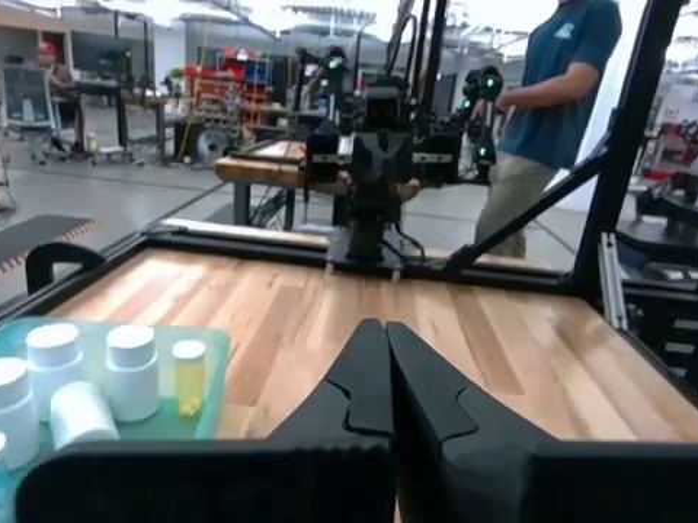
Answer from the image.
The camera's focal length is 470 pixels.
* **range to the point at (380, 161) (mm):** 568
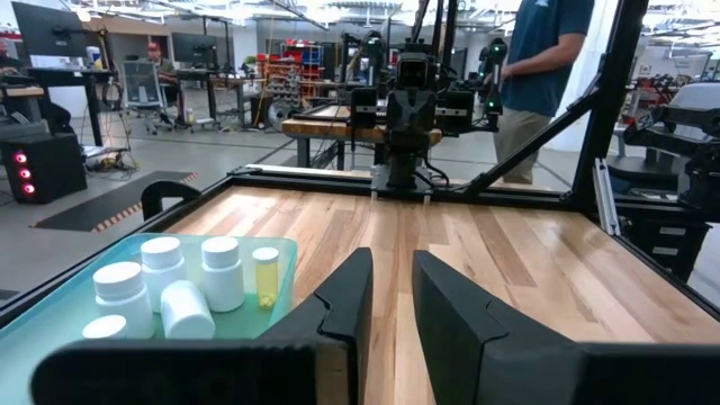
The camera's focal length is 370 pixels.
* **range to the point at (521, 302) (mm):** 434
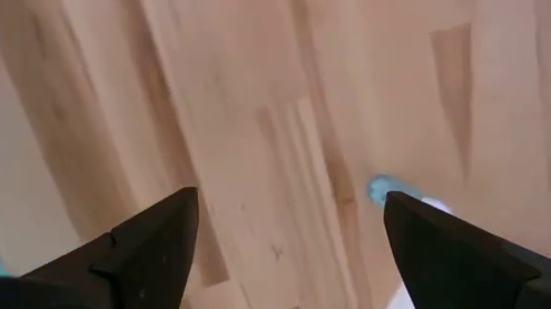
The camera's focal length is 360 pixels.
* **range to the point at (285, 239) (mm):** 271
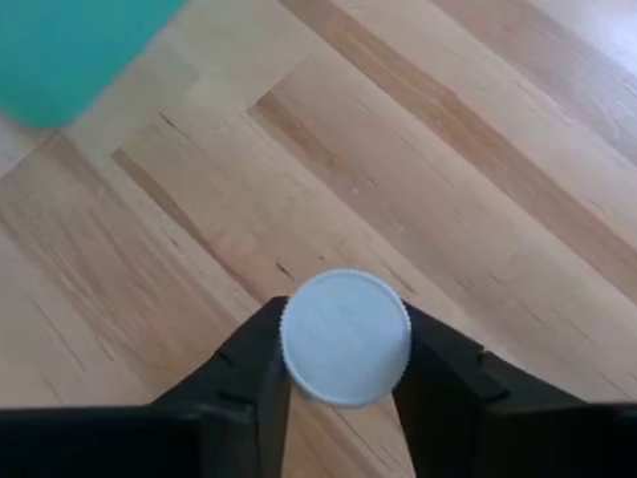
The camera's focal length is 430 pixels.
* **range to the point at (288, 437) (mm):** 137
